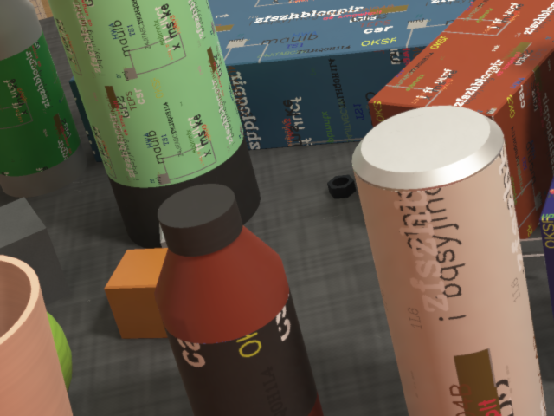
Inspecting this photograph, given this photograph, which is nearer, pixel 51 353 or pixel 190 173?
pixel 51 353

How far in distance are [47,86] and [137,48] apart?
0.468ft

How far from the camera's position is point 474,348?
1.514ft

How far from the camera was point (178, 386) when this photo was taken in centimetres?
58.2

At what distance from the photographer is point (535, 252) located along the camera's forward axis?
23.89 inches

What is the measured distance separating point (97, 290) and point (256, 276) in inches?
7.79

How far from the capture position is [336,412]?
1.781ft

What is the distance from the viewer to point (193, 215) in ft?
1.577

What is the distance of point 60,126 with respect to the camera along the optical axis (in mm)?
759

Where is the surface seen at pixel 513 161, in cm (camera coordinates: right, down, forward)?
(10.8, -2.1, 59.2)

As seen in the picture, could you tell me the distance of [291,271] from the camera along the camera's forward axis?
0.640 m

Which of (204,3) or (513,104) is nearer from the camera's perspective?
(513,104)

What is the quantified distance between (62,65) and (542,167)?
0.428 metres

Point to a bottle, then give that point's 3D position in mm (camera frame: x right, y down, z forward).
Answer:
(229,312), at (-18, 39, 482)

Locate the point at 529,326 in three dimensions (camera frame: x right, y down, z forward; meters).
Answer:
(0.093, 0.044, 0.476)

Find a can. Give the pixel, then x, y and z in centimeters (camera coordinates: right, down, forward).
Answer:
[450, 263], at (5.9, 1.9, 44.2)

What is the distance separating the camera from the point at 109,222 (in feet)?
2.369
